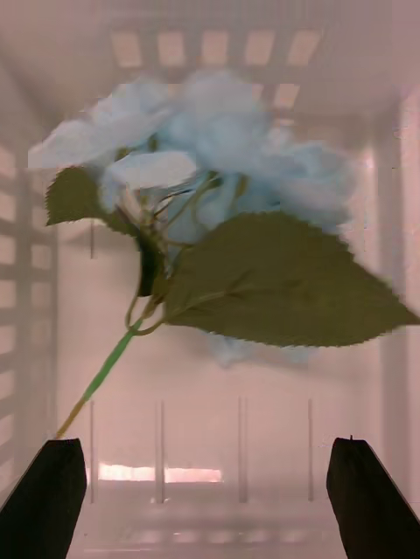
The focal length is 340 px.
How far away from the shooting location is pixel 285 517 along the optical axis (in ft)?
0.802

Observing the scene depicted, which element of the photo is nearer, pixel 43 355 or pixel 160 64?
pixel 160 64

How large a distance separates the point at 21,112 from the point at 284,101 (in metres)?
0.169

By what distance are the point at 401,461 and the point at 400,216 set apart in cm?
16.6

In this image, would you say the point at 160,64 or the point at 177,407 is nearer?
the point at 160,64

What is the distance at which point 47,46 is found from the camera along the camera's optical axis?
17.9 cm

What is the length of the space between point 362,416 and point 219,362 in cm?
11.2

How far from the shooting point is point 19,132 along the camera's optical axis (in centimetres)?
21.3

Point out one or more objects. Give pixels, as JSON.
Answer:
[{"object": "blue flower", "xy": [211, 158]}]

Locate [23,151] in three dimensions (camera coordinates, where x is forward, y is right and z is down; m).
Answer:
(0.218, -0.119, -0.083)

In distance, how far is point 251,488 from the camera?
0.809 ft

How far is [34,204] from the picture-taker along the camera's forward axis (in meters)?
0.231

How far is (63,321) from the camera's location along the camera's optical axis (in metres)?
0.252

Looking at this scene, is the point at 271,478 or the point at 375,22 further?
the point at 271,478

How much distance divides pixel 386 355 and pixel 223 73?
0.720 feet

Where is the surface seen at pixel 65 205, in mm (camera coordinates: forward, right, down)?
(237, -99, -52)

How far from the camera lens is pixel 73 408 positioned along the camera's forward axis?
0.247m

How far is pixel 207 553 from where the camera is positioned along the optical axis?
0.237 m
